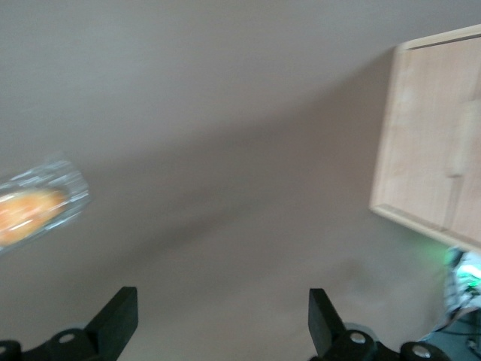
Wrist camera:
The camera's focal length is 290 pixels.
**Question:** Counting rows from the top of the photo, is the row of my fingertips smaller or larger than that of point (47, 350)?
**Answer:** smaller

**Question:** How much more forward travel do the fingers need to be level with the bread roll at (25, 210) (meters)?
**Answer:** approx. 0.240 meters

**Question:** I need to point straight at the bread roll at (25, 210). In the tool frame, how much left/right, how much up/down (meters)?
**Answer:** 0.287 meters left and 0.024 meters down

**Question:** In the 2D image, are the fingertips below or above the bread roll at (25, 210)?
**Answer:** below

